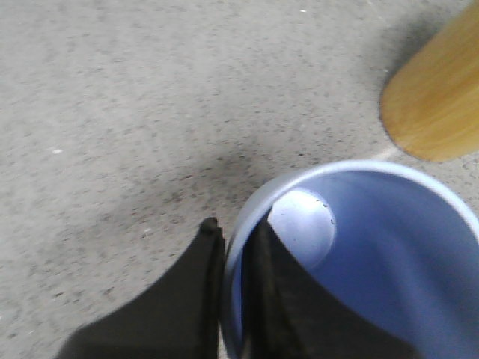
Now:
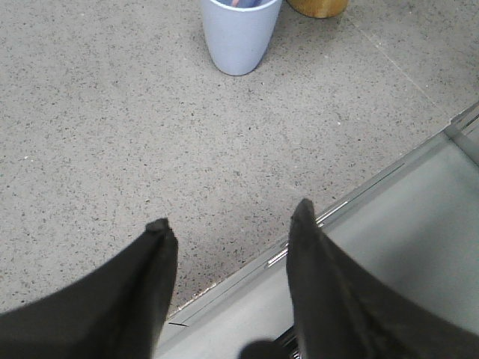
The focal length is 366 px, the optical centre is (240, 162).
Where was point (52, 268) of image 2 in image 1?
out of view
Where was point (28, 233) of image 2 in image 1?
out of view
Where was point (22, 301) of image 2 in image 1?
out of view
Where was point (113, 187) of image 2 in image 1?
out of view
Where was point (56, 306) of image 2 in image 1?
on the gripper
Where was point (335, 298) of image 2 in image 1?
on the gripper
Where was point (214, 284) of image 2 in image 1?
out of view
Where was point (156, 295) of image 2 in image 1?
on the gripper
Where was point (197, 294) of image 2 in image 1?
out of view
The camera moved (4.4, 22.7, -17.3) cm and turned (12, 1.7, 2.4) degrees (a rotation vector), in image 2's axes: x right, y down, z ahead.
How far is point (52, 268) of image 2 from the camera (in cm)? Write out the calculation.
Match in image 1: out of view, so can't triangulate
Depth by eye ≈ 31.5 cm
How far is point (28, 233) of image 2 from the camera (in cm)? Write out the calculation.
Match in image 1: out of view, so can't triangulate
Depth by eye ≈ 32.6 cm
